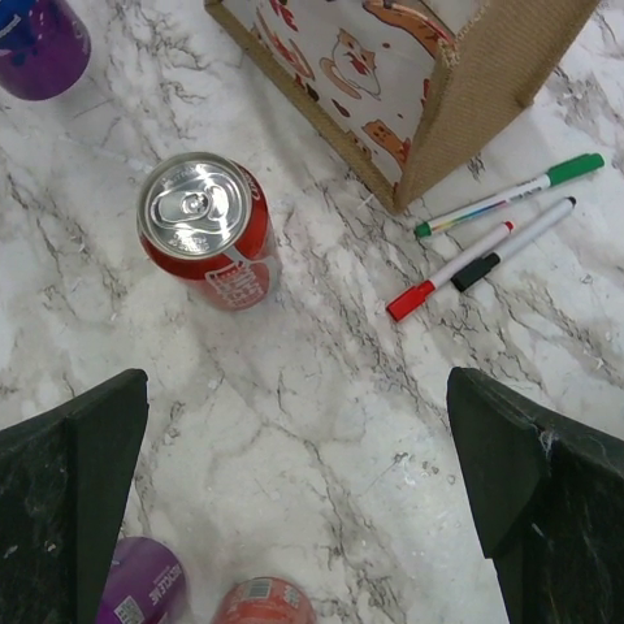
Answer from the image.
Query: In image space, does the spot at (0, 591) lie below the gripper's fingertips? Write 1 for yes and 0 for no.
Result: 1
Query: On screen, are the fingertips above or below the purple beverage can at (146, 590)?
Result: above
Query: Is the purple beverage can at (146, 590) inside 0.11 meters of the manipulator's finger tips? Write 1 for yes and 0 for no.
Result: 0
